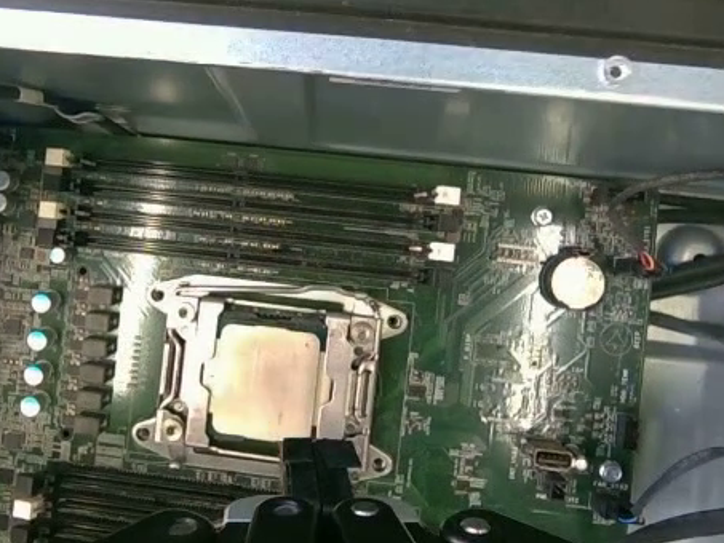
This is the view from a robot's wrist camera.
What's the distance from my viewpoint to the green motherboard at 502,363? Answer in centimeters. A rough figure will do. 25 cm.
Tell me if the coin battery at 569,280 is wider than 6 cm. No.
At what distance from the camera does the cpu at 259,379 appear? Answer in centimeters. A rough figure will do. 25 cm.
